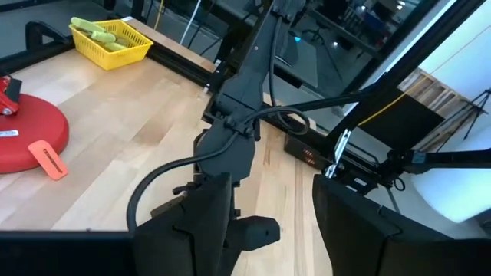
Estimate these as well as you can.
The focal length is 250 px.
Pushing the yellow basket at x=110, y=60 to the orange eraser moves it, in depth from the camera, closer
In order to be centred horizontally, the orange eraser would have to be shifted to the right.
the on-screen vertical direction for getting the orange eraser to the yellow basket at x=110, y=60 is up
